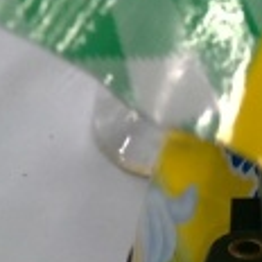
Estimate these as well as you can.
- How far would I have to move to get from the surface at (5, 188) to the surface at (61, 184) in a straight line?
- About 3.0 centimetres.
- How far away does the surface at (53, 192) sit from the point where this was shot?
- About 30.3 centimetres.
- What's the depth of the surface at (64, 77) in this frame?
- About 34.6 centimetres.
